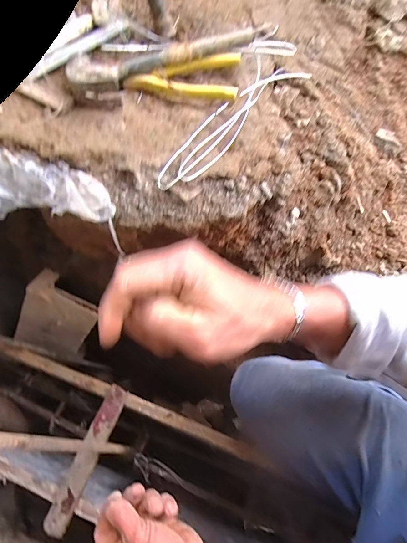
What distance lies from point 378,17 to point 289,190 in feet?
1.91

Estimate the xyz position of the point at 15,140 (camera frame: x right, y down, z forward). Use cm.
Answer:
(-21.5, -14.9, 37.1)

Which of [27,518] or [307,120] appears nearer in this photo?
[307,120]

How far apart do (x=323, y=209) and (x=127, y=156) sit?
25.7cm

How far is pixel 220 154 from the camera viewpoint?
14.61 inches

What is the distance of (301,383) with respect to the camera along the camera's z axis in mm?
392

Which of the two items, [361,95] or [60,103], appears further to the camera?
[361,95]

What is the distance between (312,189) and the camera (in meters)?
0.41

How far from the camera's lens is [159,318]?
215 mm

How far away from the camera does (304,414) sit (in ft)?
1.23

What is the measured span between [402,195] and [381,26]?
0.37 meters

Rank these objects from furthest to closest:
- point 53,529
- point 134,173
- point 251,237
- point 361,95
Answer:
1. point 361,95
2. point 53,529
3. point 251,237
4. point 134,173

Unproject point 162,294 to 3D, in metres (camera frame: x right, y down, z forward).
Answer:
(-0.028, 0.016, 0.222)

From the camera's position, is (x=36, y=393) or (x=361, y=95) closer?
(x=361, y=95)

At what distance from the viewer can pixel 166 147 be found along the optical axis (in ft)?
1.24

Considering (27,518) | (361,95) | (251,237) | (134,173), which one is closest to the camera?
(134,173)

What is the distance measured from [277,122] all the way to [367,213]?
7.51 inches

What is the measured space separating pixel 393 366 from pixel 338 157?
0.28 metres

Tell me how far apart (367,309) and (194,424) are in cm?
37.1

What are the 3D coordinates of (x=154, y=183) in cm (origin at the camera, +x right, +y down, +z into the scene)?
(-5.5, -9.8, 35.9)

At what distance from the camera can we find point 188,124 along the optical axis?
39.9 centimetres

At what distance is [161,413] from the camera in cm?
53.4

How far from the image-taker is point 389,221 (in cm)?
52.0
